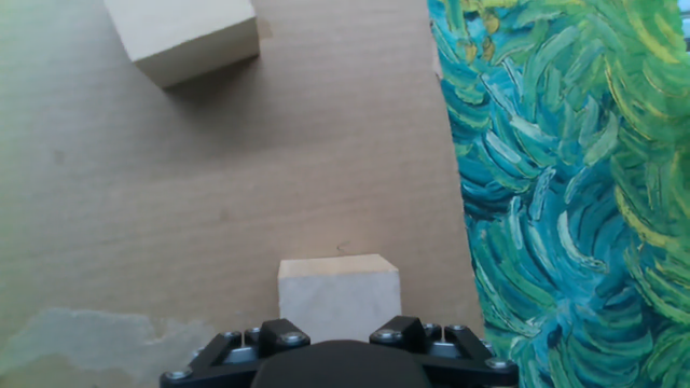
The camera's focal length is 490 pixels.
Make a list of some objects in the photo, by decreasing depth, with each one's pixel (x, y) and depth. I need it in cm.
blue green painting: [569, 120]; 32.5 cm
brown cardboard sheet: [140, 223]; 27.7 cm

